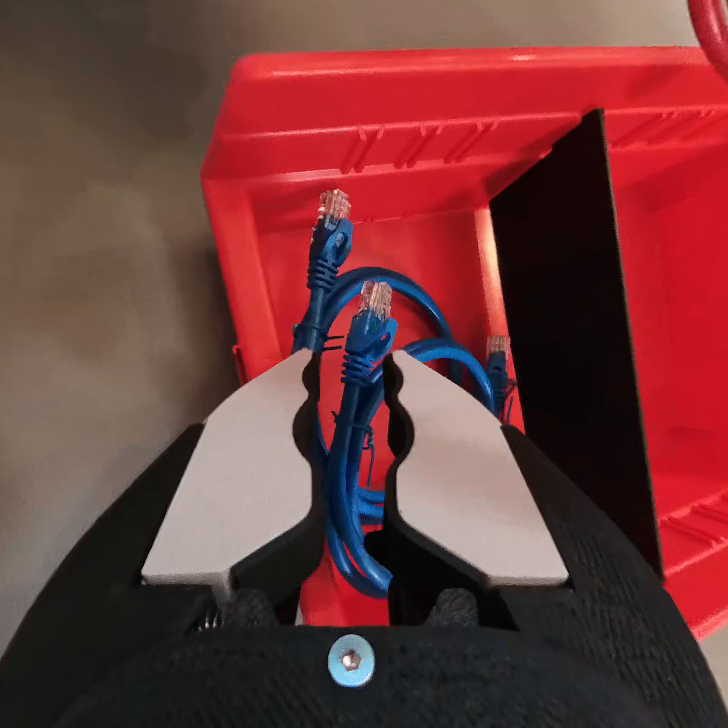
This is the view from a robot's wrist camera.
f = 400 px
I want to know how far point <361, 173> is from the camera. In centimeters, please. About 16.3 cm from the camera.
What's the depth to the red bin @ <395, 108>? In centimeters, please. Somewhere near 13.1 cm.
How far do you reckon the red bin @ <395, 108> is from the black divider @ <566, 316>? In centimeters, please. About 12.1 cm apart.
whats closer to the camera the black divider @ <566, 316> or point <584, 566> That's point <584, 566>.
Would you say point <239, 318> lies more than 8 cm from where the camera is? Yes.
